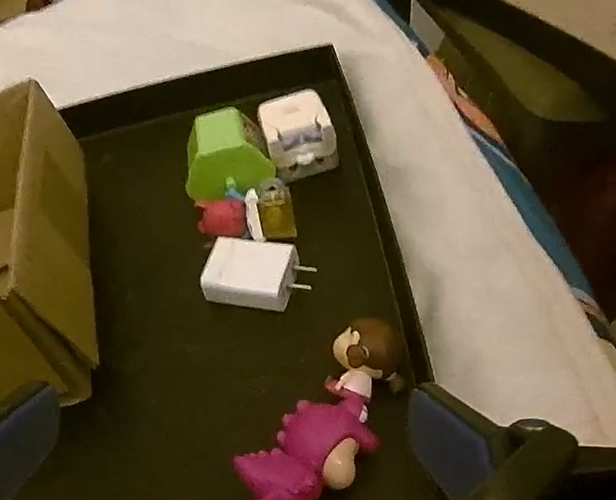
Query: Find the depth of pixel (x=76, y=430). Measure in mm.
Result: 307 millimeters
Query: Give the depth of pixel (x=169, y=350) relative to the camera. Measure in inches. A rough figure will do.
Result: 13 inches
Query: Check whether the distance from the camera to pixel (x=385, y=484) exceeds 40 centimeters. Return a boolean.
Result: false
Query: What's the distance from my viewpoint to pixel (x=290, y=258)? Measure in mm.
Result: 338 millimeters
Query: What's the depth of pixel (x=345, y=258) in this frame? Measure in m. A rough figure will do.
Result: 0.35 meters
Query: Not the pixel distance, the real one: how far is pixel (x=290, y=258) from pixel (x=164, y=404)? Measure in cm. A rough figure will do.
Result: 10 centimeters
